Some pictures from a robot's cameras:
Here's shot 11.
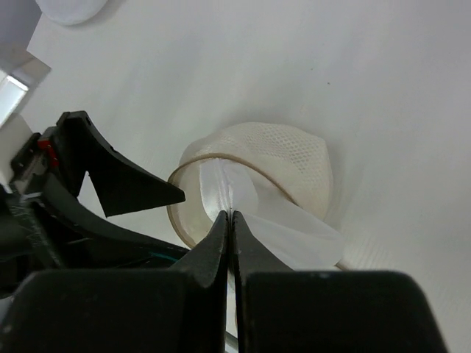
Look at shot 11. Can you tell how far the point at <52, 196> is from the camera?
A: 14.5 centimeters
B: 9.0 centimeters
A
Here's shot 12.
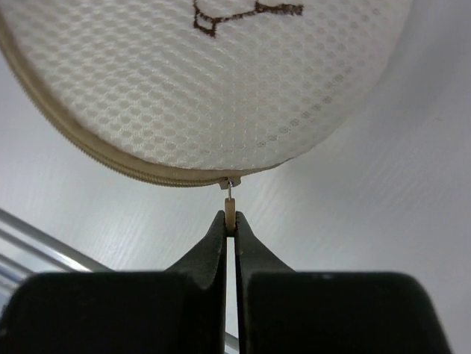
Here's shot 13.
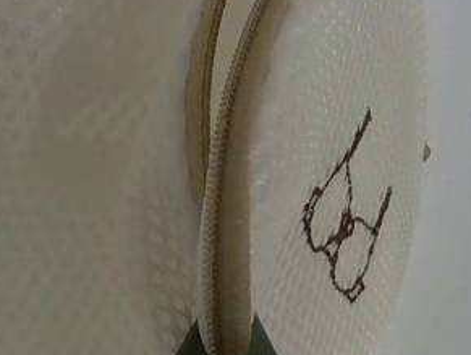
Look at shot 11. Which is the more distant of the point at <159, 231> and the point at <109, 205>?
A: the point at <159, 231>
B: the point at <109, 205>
A
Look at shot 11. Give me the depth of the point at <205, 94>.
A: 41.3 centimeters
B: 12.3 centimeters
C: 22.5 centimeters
A
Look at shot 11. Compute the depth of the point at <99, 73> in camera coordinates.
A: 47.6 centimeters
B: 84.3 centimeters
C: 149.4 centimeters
A
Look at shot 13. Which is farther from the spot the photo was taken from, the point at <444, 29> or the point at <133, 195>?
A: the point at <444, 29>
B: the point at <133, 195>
A
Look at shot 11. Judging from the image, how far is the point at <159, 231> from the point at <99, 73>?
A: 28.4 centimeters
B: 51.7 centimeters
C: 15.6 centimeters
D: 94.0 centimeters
A
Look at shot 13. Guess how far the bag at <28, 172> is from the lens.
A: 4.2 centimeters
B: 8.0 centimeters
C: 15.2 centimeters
C
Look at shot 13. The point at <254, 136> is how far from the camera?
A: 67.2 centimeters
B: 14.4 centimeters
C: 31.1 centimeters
B
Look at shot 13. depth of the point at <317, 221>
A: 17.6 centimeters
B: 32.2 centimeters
A
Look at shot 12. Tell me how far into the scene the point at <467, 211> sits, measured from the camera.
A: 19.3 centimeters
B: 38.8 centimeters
A
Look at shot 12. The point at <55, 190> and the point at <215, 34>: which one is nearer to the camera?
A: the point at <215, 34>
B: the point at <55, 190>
A
